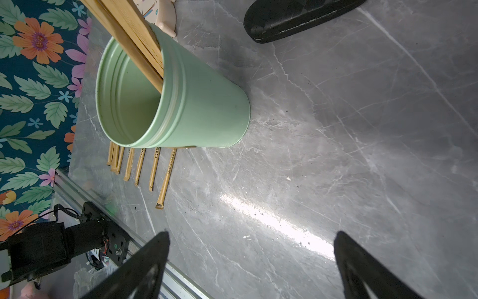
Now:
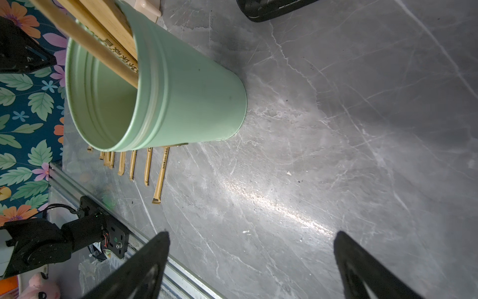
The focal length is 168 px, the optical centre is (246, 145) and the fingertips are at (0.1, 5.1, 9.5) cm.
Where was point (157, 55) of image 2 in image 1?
[178, 66]
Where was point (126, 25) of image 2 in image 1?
[156, 42]
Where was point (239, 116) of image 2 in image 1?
[243, 124]
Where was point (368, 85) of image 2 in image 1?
[359, 99]
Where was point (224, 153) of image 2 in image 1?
[227, 159]
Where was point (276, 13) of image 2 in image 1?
[277, 36]
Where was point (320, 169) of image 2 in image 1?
[318, 174]
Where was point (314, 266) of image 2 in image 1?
[313, 271]
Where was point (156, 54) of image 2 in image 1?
[177, 65]
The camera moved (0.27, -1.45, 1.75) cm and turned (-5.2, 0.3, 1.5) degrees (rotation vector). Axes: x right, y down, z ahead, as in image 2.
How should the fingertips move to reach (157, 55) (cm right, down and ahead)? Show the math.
In image 1: (178, 66)
Lens distortion: small
With the camera's turn undone = (178, 66) rotated by (5.2, -0.3, -1.5) degrees = (171, 48)
Disparity in x = 171 - 157 = 14 px
Pixels from centre = 171 - 246 = -75 px
Depth = (focal length * move right - pixels from centre * move ahead) / disparity = (168 * 0.27 - (-75) * 1.75) / 14 = (45.36 - (-131.25)) / 14 = 176.61 / 14 = 12.6 cm
Right of the camera ≈ -6.7 cm
Down from the camera ≈ -6.3 cm
Offset = (right, down, depth) - fingertips = (-6.7, -6.3, 12.6) - (0.1, 5.1, 9.5) = (-6.8, -11.4, 3.1) cm
Is that point where the fingertips would close? no
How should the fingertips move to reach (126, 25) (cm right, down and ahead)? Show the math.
In image 1: (156, 42)
Lens distortion: small
With the camera's turn undone = (156, 42) rotated by (5.2, -0.3, -1.5) degrees = (146, 22)
Disparity in x = 146 - 126 = 20 px
Pixels from centre = 146 - 246 = -100 px
Depth = (focal length * move right - pixels from centre * move ahead) / disparity = (168 * 0.27 - (-100) * 1.75) / 20 = (45.36 - (-175)) / 20 = 220.36 / 20 = 11.0 cm
Right of the camera ≈ -7.9 cm
Down from the camera ≈ -7.3 cm
Offset = (right, down, depth) - fingertips = (-7.9, -7.3, 11.0) - (0.1, 5.1, 9.5) = (-8.0, -12.4, 1.5) cm
Is that point where the fingertips would close? no
